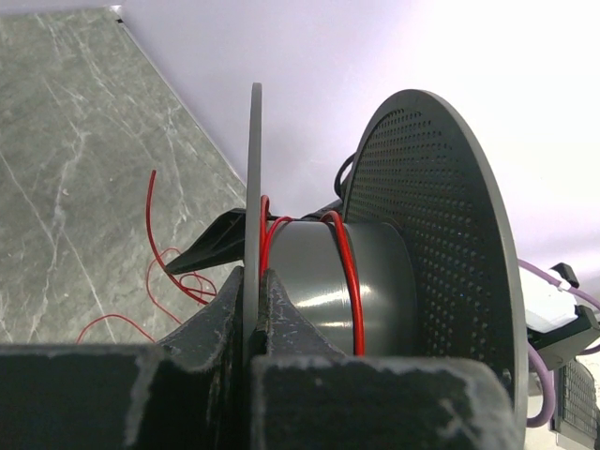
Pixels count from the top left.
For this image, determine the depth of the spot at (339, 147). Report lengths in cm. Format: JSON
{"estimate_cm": 80.7}
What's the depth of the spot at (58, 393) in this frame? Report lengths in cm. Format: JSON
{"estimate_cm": 3.1}
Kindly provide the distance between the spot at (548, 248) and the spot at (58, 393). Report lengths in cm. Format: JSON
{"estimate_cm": 91.8}
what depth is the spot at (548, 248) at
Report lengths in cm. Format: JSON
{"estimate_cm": 80.2}
